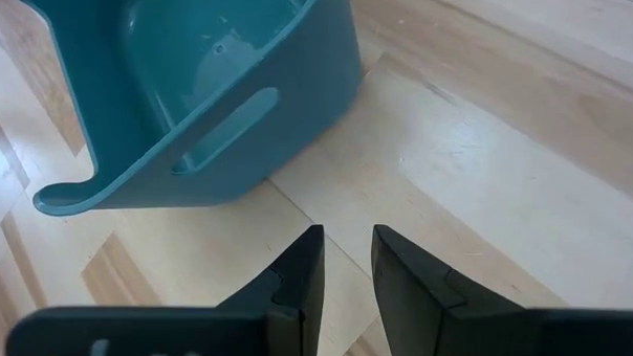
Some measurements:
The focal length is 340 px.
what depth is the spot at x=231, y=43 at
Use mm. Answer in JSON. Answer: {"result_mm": 211}
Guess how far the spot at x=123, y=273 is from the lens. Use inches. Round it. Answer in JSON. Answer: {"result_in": 8}
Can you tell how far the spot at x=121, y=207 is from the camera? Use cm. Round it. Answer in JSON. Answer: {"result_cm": 13}
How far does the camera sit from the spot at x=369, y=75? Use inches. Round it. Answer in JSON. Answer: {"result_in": 7}
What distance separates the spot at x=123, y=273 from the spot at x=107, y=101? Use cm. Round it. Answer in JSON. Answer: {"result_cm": 11}
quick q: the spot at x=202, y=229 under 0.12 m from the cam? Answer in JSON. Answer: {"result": false}
